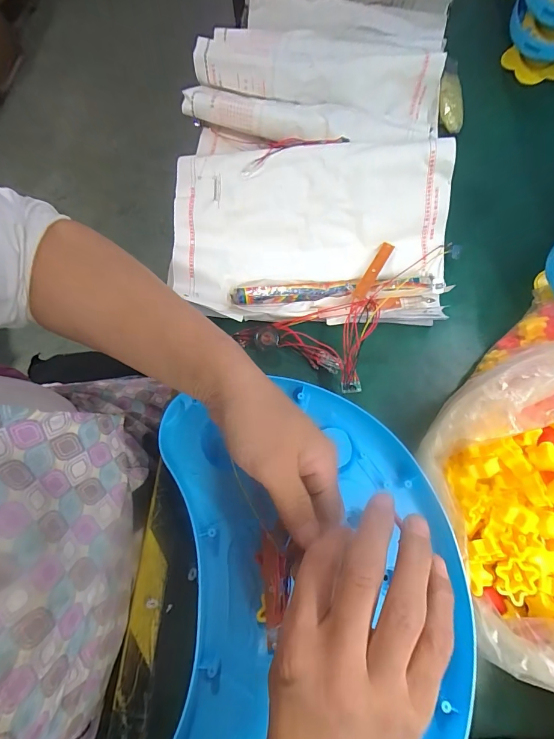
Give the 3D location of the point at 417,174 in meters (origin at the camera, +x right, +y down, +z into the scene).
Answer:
(0.135, -0.187, 0.343)

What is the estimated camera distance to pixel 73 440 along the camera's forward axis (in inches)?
8.88

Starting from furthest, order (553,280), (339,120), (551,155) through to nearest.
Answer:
1. (551,155)
2. (339,120)
3. (553,280)

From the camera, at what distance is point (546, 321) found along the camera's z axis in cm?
32.7

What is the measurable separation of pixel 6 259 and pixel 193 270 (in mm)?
168

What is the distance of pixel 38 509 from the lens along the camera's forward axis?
0.641 ft

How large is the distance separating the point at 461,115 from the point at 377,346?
1.080ft

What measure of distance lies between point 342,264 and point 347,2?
0.408 m

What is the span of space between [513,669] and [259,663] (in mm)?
175

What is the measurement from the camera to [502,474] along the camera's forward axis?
28.8 centimetres

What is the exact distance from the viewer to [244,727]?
0.827 feet

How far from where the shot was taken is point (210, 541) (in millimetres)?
286

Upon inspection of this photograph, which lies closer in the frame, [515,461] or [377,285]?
[515,461]

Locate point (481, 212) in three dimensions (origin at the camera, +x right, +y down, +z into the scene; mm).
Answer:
(267, -204, 466)

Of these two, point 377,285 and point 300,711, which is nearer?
point 300,711

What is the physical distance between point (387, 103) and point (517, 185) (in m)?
0.206

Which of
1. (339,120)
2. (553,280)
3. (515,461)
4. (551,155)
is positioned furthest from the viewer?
(551,155)

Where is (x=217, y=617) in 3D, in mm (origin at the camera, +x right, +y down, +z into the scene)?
(-46, 190, 274)

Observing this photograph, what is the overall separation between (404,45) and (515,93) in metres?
0.167

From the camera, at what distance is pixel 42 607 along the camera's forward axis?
18.4cm

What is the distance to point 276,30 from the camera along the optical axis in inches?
20.56

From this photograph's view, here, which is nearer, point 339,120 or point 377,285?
point 377,285

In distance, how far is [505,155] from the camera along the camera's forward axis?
1.541ft
